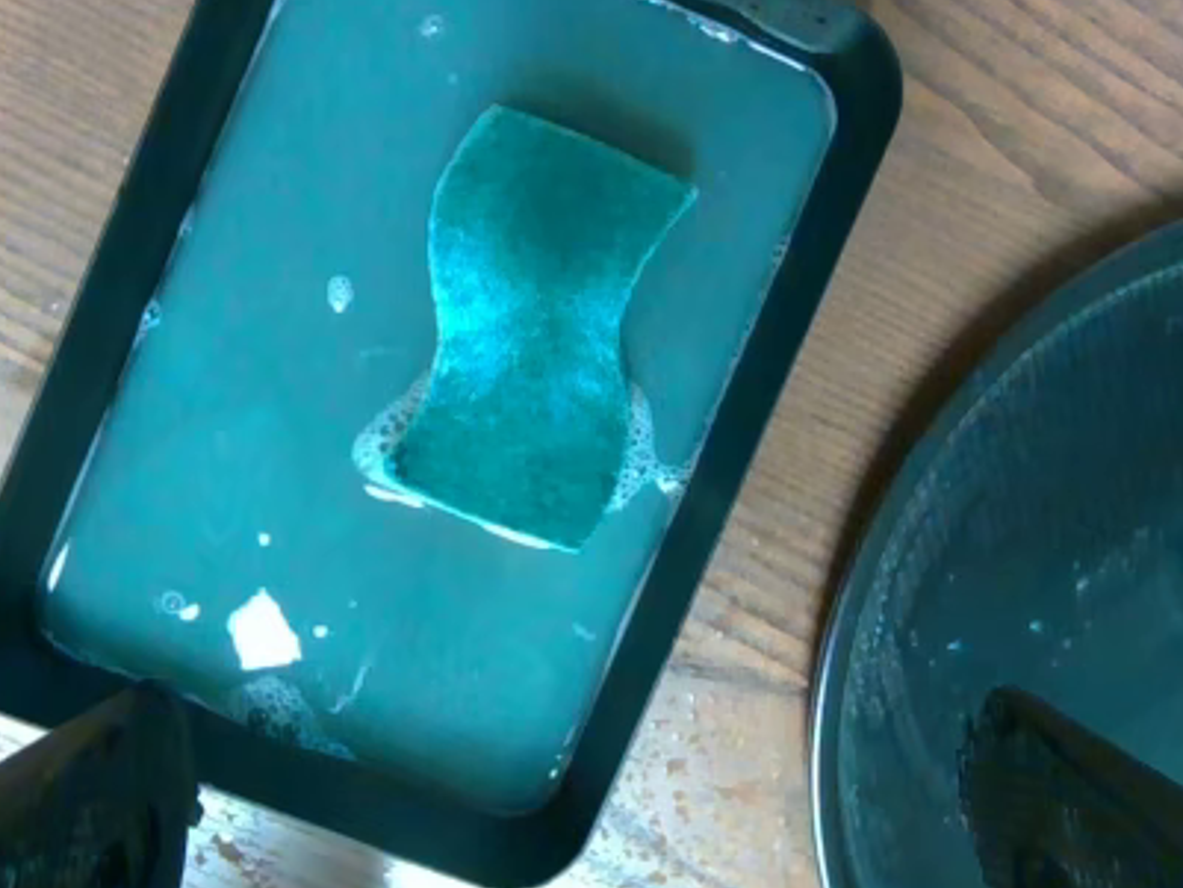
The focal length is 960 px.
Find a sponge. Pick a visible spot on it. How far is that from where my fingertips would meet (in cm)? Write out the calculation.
Where the fingertips would meet: pixel (569, 735), depth ≈ 9.5 cm
Sponge: pixel (526, 323), depth ≈ 27.3 cm
Forward = object depth - fingertip depth = 27.3 - 9.5 = 17.8 cm
Right of the fingertips ≈ -1.4 cm
Down from the fingertips ≈ -5.5 cm
Total distance = √(forward² + right² + down²) = √(17.8² + (-1.4)² + (-5.5)²) = 18.7 cm
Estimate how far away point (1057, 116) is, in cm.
31.4
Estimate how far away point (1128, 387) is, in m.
0.314
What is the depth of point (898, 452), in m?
0.317
